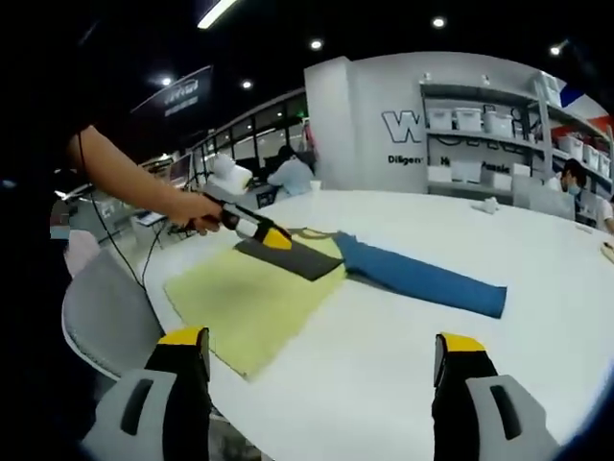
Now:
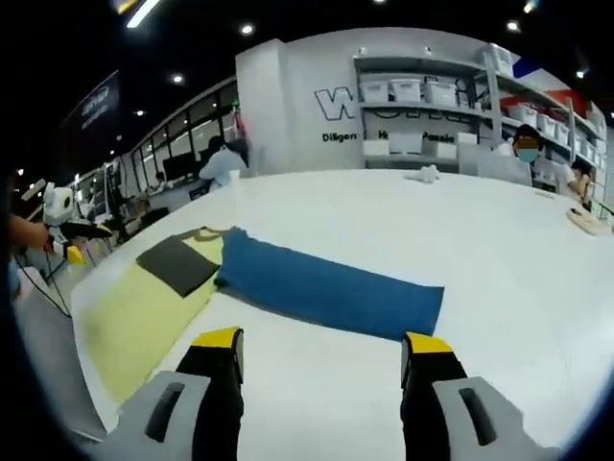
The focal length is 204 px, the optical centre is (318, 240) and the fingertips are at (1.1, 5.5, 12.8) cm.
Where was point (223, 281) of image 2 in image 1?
[354, 270]
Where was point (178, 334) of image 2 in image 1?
[317, 309]
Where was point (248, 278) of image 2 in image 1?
[374, 270]
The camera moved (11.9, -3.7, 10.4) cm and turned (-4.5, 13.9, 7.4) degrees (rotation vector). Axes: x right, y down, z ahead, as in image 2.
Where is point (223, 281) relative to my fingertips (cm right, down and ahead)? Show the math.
Match in image 1: (354, 270)
Lens distortion: too large to triangulate
Estimated depth ≈ 26.9 cm
Right of the camera ≈ -13.8 cm
Down from the camera ≈ 6.1 cm
Offset = (right, down, depth) - fingertips = (-13.8, 6.1, 26.9) - (1.1, 5.5, 12.8) = (-14.9, 0.6, 14.1) cm
Would closing now pinch that exact spot? no
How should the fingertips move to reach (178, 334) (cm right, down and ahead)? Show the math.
Match in image 1: (317, 309)
Lens distortion: too large to triangulate
Estimated depth ≈ 19.5 cm
Right of the camera ≈ -17.9 cm
Down from the camera ≈ 12.1 cm
Offset = (right, down, depth) - fingertips = (-17.9, 12.1, 19.5) - (1.1, 5.5, 12.8) = (-19.0, 6.6, 6.7) cm
Would closing now pinch that exact spot? no
